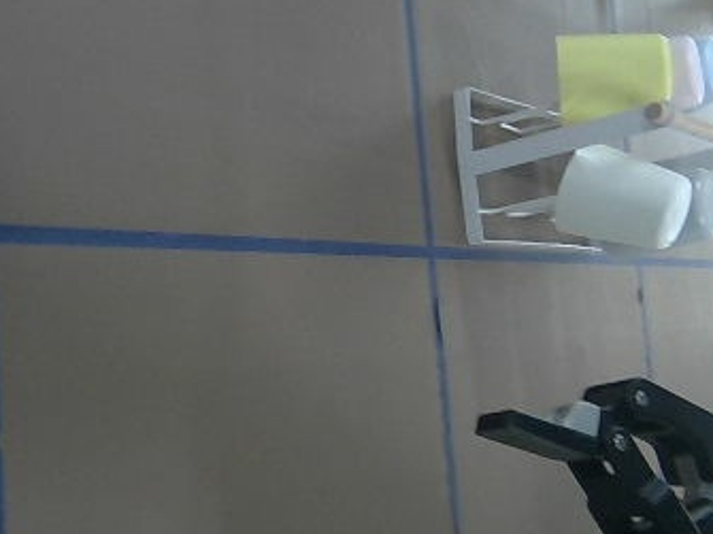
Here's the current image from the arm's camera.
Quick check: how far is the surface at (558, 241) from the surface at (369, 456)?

Around 14.3 inches.

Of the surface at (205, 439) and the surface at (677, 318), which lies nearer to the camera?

Going with the surface at (205, 439).

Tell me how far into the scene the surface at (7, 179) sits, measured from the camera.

It's about 19.5 inches away.

